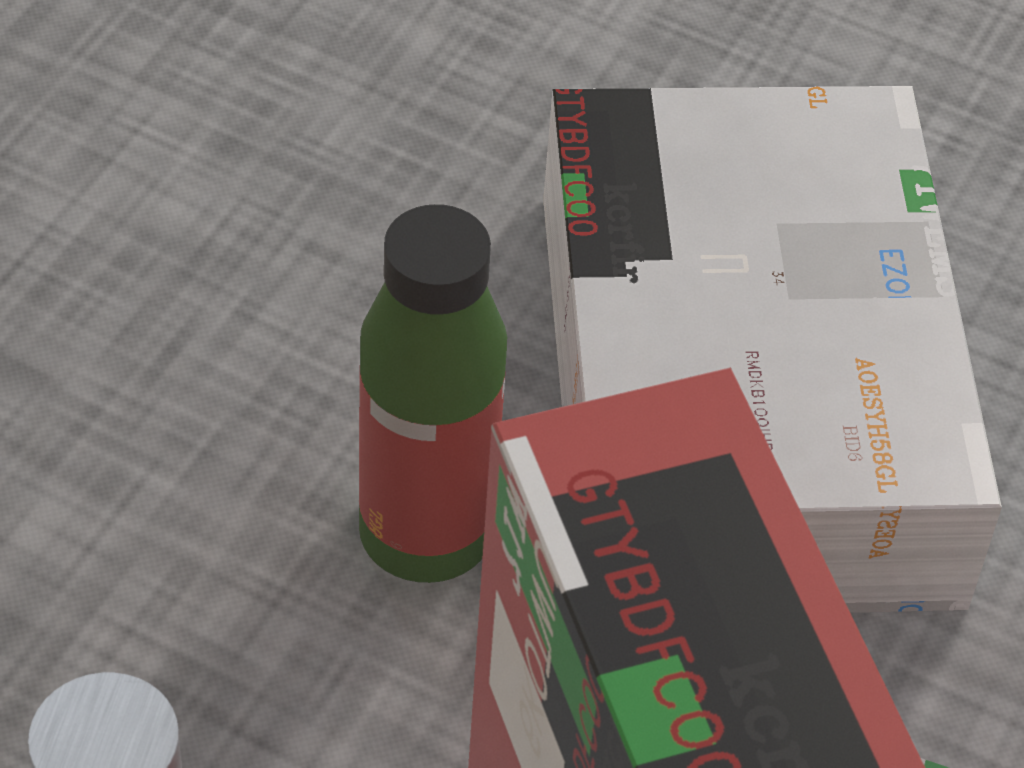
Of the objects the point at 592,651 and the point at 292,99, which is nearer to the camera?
the point at 592,651

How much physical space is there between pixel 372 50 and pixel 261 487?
0.20 meters

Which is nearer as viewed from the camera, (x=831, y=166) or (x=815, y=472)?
(x=815, y=472)

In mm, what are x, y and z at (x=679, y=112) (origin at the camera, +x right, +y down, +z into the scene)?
(56, -91, 901)

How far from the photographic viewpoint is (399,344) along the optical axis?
2.512 ft

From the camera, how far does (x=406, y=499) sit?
0.81m

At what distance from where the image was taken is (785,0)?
1.02 m

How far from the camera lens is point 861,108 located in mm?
906

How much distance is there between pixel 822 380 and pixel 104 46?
316 millimetres

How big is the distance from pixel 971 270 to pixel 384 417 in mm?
255

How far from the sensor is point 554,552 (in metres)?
0.60

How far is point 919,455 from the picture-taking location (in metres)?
0.82

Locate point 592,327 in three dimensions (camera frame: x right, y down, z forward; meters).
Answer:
(0.025, -0.018, 0.841)

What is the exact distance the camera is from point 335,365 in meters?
0.90

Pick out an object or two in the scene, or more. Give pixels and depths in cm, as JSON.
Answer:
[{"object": "bottle", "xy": [429, 397], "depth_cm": 77.3}]

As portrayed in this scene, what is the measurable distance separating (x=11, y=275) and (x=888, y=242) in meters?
0.30

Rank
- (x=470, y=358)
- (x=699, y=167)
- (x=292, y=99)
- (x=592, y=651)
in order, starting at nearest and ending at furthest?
1. (x=592, y=651)
2. (x=470, y=358)
3. (x=699, y=167)
4. (x=292, y=99)

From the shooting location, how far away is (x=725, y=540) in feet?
1.97
